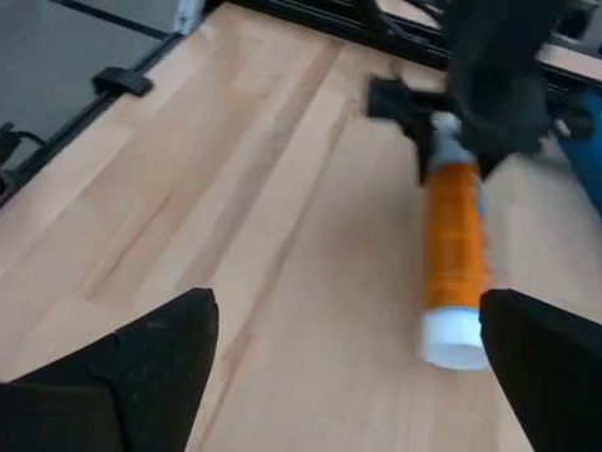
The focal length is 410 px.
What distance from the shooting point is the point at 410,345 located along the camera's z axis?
0.31 metres

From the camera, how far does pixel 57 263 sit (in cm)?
31.1

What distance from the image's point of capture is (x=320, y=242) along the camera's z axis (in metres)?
0.35

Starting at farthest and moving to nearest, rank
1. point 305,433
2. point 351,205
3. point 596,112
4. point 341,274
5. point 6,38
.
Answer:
1. point 6,38
2. point 596,112
3. point 351,205
4. point 341,274
5. point 305,433

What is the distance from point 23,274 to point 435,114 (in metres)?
0.34

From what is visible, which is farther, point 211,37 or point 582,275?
point 211,37

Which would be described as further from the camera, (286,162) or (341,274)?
(286,162)

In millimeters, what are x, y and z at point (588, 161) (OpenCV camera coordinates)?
(317, -71, 438)

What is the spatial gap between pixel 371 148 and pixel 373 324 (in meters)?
0.20

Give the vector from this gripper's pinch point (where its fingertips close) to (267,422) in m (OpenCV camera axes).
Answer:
(-0.034, 0.108, 0.154)

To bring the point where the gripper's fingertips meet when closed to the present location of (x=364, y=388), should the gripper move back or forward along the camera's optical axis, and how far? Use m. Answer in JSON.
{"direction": "forward", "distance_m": 0.175}

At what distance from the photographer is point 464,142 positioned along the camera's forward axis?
28.2 centimetres

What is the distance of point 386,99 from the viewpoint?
1.016 feet

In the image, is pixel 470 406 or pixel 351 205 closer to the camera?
pixel 470 406

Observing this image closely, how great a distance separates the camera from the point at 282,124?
17.19 inches

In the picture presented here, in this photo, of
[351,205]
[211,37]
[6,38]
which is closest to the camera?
[351,205]

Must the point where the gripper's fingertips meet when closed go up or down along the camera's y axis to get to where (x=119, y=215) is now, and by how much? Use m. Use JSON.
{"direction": "up", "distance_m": 0.028}

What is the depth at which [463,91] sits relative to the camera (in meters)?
0.26

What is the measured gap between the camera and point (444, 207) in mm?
308

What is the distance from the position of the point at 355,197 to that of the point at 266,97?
16.5 cm

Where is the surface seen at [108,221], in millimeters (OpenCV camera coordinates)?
(-159, -4, 338)

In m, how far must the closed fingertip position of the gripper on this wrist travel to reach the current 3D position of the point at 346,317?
0.21

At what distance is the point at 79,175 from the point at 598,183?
517 mm

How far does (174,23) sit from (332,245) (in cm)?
35.8

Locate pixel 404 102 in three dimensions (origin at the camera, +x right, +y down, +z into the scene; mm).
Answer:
(79, -94, 310)

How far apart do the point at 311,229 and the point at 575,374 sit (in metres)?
0.29

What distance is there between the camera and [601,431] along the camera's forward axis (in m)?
0.07
